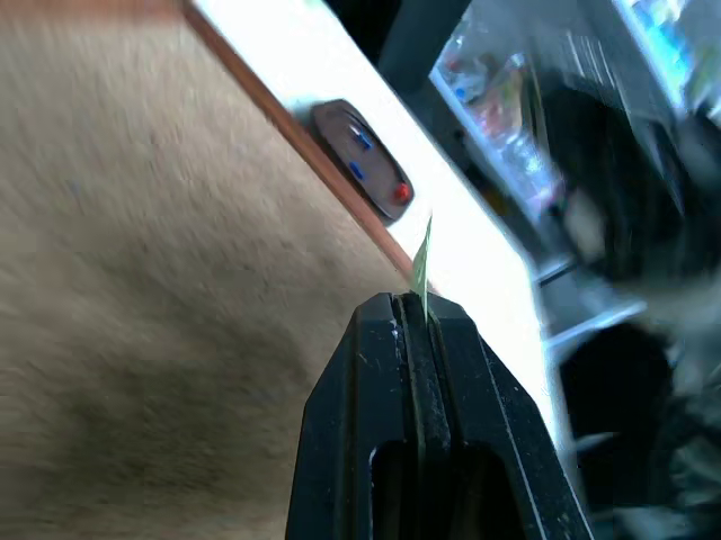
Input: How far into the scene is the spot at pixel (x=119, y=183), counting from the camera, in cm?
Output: 12.8
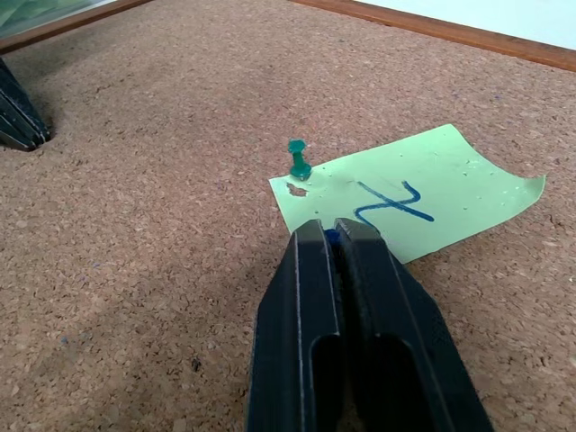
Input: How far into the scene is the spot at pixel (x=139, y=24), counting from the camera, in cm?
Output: 24.0
